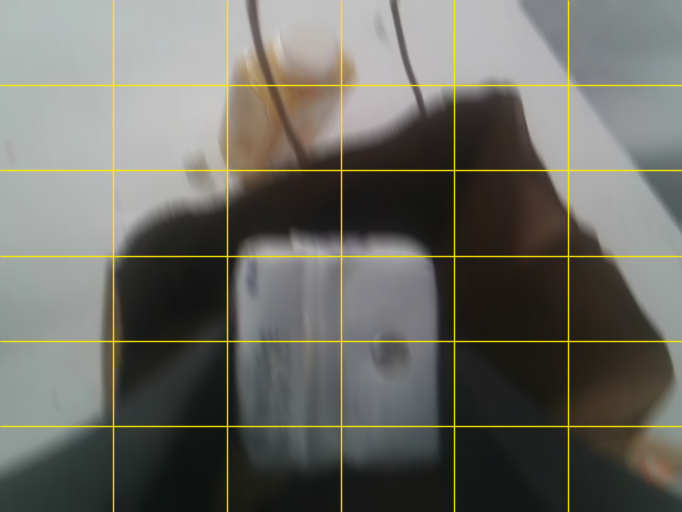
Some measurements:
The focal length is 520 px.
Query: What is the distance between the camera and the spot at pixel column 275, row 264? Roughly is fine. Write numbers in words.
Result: one hundred millimetres
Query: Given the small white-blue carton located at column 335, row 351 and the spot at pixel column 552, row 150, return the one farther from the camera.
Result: the spot at pixel column 552, row 150
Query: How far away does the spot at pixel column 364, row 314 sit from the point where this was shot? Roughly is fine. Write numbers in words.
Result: ninety-eight millimetres
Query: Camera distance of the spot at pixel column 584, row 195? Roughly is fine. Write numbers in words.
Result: five hundred eighty-seven millimetres
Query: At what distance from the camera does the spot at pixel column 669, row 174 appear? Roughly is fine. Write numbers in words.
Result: six hundred ninety-three millimetres
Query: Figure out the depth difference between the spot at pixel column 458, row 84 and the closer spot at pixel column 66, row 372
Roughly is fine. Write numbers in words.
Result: two hundred six millimetres
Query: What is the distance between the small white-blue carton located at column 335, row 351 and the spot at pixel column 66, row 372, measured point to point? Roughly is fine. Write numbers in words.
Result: three hundred sixty-five millimetres
